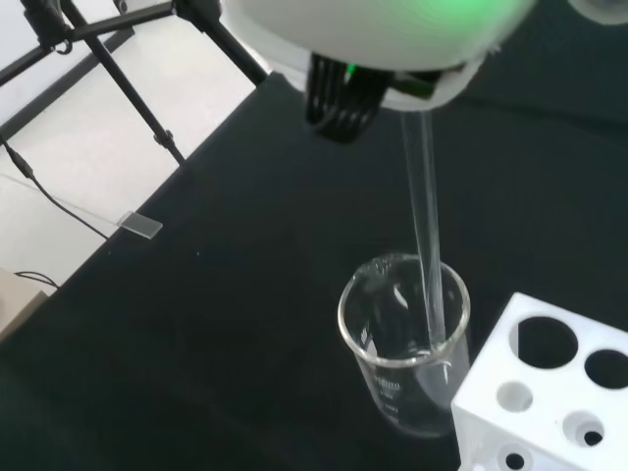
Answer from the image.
Is the gap between the camera and the white test tube rack at (549,393) smaller than 58 cm? Write 1 for yes and 0 for no. -> 1
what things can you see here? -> glass beaker, clear rod, white rack with holes, black stand
I'd like to know how much farther the spot at pixel (43,222) is than the spot at pixel (383,398) from where the camera is. Measure in cm. Tell me briefly. -> Approximately 145.0 cm.
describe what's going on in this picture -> a white gripper with a green glow is over a clear glass beaker with a clear rod in it, next to a white rack with round holes.
how far away is the spot at pixel (476,292) from the camera in this shot
Measure in cm. Answer in a sentence. -> The spot at pixel (476,292) sits about 41.6 cm away.
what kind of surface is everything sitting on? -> a dark, nearly black tabletop
